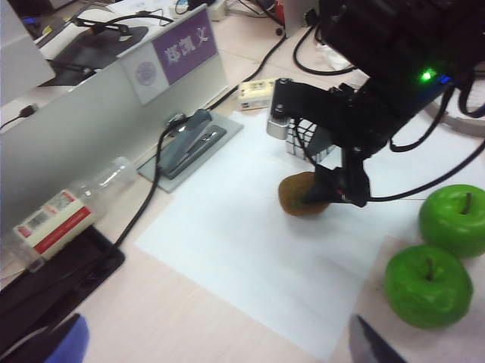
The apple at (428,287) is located 29.6 cm from the end effector's fingertips.
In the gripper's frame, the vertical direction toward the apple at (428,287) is down.
